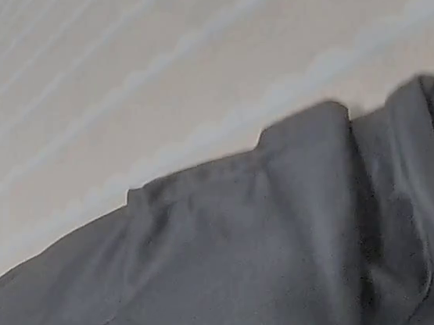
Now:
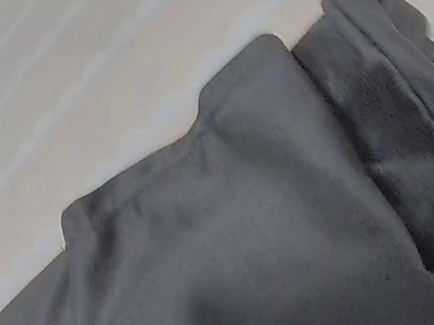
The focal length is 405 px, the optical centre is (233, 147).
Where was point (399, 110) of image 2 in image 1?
[414, 233]
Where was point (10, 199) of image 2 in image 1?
[93, 137]
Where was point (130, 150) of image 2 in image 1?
[201, 141]
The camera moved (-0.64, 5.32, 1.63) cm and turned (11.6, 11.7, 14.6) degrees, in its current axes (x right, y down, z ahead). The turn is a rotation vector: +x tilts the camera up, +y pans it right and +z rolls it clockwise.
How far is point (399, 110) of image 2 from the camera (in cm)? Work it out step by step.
Same point in image 1: (414, 233)
Lens distortion: too large to triangulate
Estimated depth ≈ 11.5 cm
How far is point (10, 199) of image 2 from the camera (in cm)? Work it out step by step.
Same point in image 1: (93, 137)
Lens distortion: too large to triangulate
Estimated depth ≈ 26.8 cm
